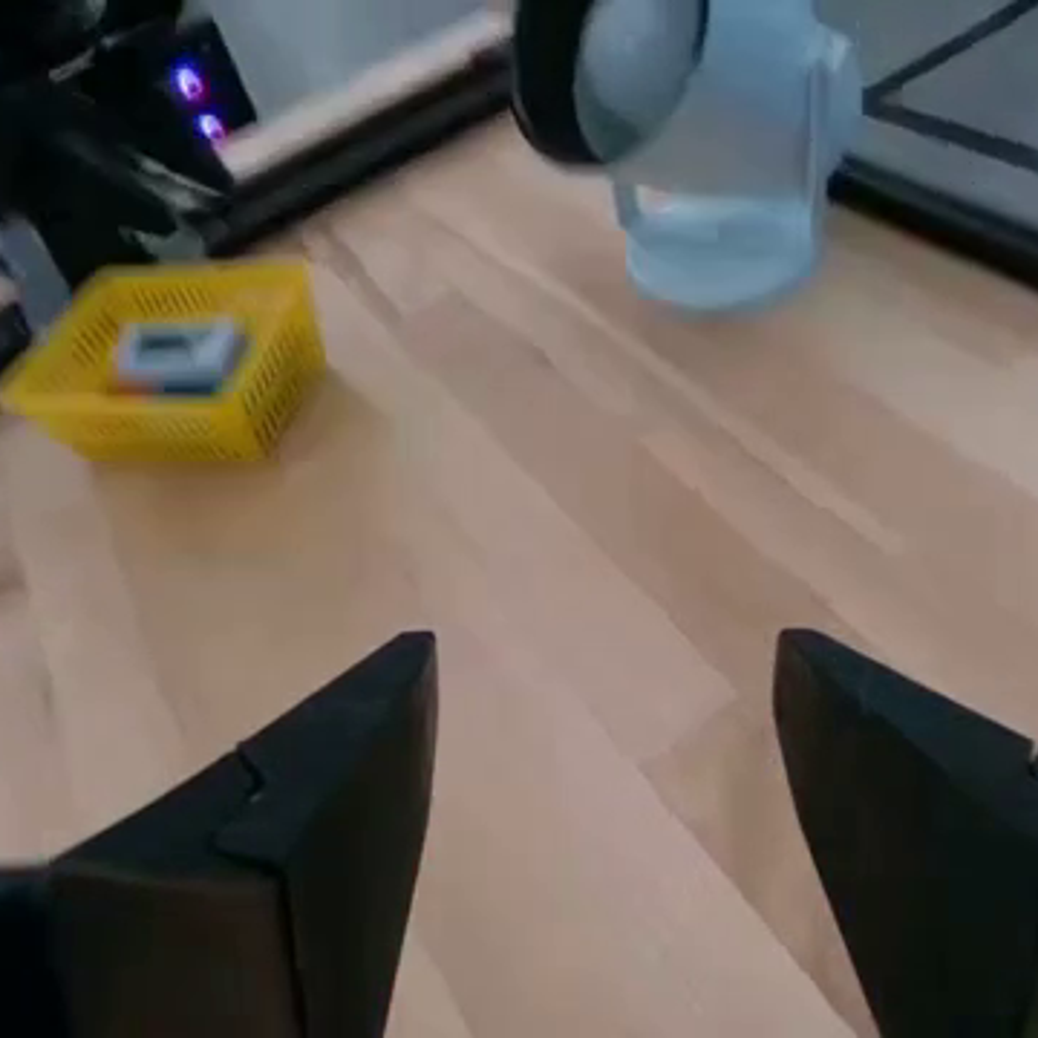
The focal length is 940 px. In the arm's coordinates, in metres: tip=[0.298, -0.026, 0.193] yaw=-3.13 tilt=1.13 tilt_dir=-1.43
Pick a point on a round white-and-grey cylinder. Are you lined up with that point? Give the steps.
Round white-and-grey cylinder: pixel (707, 131)
Going straight down, the gripper lands: below the picture
Gap right in the picture ≈ 0.038 m
Gap up in the picture ≈ 0.329 m
Picture right, in the arm's axes = (cos(yaw), sin(yaw)) = (cos(-3.13), sin(-3.13)) = (-1.000, -0.012)
Picture up, in the arm's axes = (-sin(yaw), cos(yaw)) = (0.012, -1.000)
Move = gap right × picture right + gap up × picture up = 0.038 × (-1.000, -0.012) + 0.329 × (0.012, -1.000) = (-0.034, -0.329) m
Target = tip + move = (0.298, -0.026) + (-0.034, -0.329) = (0.264, -0.355) m
Length of the move = √((-0.034)² + (-0.329)²) = 0.331 m
Lined up (within 0.02 m)? 0.331 ≥ 0.02, so no
